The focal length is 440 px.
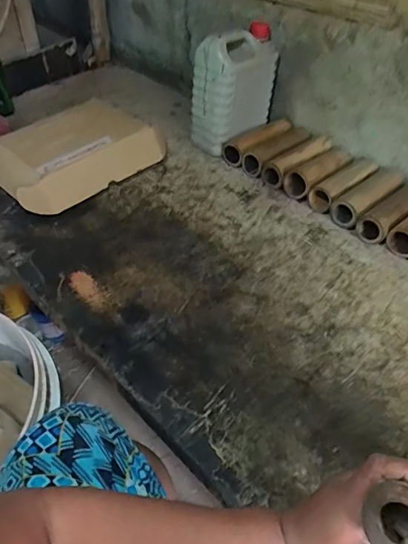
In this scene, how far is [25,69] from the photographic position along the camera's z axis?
1152 millimetres

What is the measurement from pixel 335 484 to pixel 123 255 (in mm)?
499

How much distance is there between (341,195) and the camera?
2.744ft

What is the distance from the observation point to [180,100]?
48.13 inches

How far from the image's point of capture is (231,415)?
55.7cm

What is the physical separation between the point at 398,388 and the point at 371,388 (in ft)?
0.12

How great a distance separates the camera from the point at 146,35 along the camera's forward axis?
4.248ft

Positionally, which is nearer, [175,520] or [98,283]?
[175,520]

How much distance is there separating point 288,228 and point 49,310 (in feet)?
1.47

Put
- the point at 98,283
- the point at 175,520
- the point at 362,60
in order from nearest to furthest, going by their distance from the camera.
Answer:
1. the point at 175,520
2. the point at 98,283
3. the point at 362,60

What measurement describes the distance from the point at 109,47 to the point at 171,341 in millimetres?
1082

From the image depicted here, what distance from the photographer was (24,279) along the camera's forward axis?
721 millimetres

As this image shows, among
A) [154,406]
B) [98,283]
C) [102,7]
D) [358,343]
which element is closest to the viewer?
[154,406]

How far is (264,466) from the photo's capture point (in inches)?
20.28

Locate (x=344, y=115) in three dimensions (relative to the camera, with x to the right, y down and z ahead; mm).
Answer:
(294, -327, 943)

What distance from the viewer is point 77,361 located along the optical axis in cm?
121.3

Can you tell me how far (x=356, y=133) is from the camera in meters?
0.94

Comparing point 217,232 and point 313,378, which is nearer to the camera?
point 313,378

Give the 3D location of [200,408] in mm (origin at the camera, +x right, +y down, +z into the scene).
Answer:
(-5, 174, 562)

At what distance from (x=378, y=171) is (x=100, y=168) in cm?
55.8

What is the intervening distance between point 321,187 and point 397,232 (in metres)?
0.16

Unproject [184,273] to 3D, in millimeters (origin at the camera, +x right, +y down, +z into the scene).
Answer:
(-33, 2, 740)

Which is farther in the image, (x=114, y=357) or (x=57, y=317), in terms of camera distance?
(x=57, y=317)
